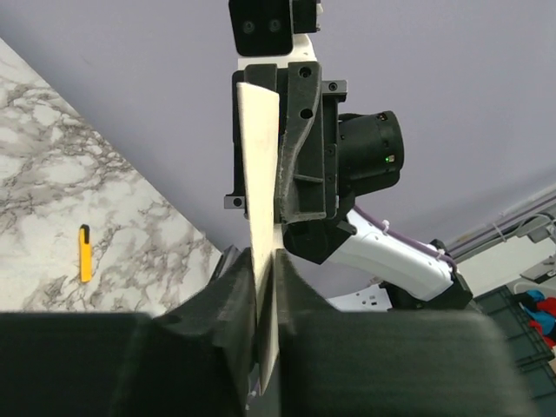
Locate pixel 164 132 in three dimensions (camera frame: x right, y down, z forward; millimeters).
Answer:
(-242, -167, 705)

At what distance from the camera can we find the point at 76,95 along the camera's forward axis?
68.3cm

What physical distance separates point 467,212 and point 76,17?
0.856m

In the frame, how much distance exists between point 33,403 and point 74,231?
0.586 metres

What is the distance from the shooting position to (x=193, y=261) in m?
0.709

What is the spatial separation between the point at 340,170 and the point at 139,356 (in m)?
0.281

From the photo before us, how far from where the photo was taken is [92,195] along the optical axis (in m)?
0.593

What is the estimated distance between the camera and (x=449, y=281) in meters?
0.425

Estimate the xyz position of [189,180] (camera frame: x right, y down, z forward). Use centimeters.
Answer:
(-20.2, -7.2, 75.4)

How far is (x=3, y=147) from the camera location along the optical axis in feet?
1.675

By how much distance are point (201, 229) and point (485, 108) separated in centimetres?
63.1

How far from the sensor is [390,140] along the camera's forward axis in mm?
292

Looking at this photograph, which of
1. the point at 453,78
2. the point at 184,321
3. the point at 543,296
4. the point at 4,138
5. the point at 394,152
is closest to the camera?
the point at 184,321

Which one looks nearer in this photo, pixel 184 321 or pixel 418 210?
pixel 184 321

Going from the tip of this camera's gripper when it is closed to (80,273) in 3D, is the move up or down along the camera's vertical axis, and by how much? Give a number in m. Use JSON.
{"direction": "down", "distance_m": 0.070}

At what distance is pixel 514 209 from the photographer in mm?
691

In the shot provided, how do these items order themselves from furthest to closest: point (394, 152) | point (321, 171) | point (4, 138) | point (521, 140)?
point (521, 140)
point (4, 138)
point (394, 152)
point (321, 171)

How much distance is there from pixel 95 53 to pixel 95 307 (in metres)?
0.478

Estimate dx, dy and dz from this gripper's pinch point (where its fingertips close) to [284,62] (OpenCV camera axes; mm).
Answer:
(9, -125, 91)

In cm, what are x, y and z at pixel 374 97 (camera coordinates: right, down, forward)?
(17.1, -21.0, 61.9)

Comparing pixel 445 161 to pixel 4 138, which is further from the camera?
pixel 445 161

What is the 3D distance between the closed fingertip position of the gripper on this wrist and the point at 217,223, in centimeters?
67.6

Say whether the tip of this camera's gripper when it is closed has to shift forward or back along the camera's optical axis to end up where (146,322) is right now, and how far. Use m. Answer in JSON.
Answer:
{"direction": "back", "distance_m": 0.109}

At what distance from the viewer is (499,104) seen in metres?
0.598

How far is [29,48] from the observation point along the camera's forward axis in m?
0.648

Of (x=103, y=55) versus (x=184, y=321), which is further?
(x=103, y=55)

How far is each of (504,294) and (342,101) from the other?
8.805 feet
